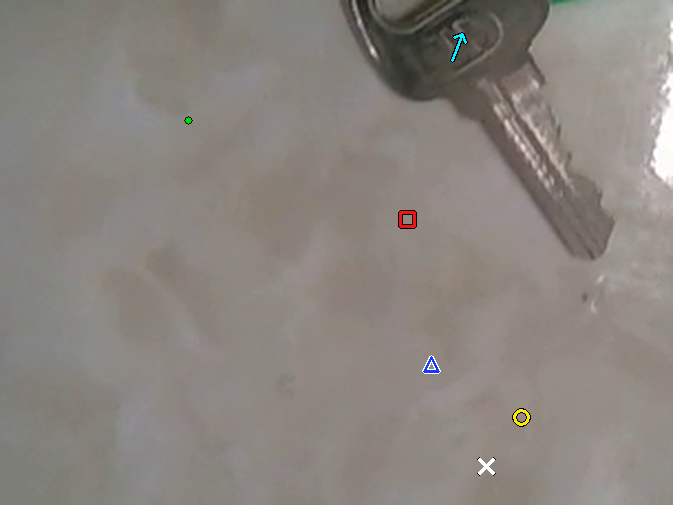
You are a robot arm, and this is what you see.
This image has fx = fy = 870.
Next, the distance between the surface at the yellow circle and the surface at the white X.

1.0 cm

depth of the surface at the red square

12.6 cm

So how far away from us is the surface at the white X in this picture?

13.9 cm

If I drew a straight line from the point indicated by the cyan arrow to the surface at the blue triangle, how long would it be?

5.0 cm

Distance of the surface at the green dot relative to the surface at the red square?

3.3 cm

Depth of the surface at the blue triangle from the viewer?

13.3 cm

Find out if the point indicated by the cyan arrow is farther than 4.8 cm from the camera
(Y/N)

Y

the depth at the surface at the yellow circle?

13.6 cm

